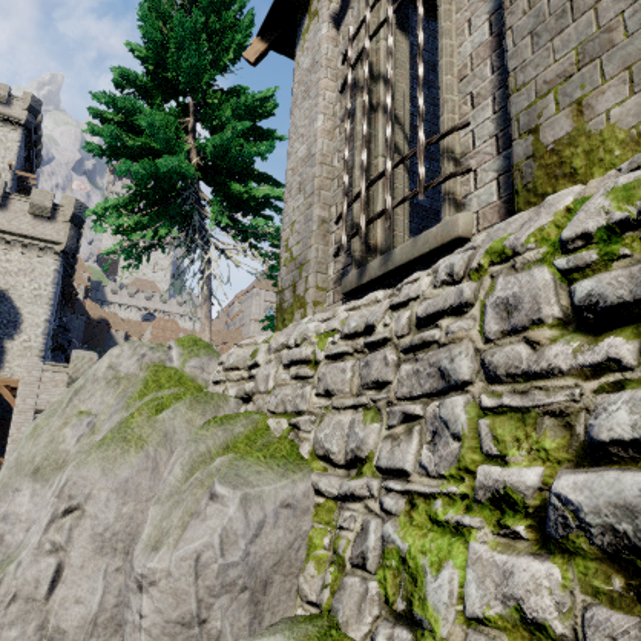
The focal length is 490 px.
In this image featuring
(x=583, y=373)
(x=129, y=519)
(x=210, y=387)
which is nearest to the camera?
(x=583, y=373)

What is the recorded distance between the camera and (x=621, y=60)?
9.54 ft

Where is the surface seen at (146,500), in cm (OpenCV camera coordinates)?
(-164, 170, 447)

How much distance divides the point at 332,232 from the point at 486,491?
4.21 metres

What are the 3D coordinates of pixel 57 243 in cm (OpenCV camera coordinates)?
(-1839, -537, 3341)

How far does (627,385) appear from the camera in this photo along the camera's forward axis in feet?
6.83

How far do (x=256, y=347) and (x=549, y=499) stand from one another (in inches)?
183

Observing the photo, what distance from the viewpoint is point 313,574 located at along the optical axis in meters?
3.72

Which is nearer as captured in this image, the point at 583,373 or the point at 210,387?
the point at 583,373

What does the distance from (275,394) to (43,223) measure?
113 feet

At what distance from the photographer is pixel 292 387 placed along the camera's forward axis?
5.06 meters

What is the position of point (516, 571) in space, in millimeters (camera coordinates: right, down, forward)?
(849, 1099, 2163)

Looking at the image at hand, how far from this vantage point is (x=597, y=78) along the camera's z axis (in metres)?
3.02

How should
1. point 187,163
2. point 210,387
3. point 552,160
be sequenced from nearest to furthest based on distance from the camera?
point 552,160 → point 210,387 → point 187,163

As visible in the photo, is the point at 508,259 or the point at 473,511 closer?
the point at 473,511

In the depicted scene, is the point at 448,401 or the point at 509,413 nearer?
the point at 509,413

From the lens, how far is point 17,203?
32.7 m

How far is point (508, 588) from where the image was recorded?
7.12 feet

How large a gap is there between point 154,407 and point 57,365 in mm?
24605

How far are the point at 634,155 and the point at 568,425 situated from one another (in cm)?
153

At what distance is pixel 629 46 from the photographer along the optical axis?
9.46ft

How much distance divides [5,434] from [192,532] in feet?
105

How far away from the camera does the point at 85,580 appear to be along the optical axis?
393cm
